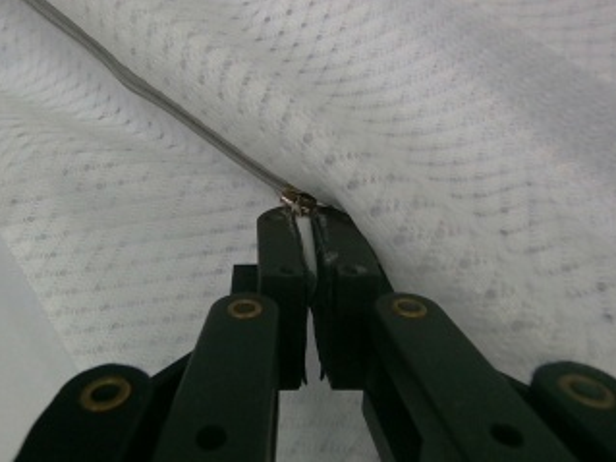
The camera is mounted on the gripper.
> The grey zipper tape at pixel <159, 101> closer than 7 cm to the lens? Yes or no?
No
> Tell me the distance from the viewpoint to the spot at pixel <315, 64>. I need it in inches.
Around 5.0 in
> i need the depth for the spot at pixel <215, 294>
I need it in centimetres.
Around 10.9 cm
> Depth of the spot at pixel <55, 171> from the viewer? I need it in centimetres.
Around 13.7 cm
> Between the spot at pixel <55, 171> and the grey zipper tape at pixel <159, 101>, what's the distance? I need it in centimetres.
Around 4.5 cm
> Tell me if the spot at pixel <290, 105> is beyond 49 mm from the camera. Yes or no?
Yes
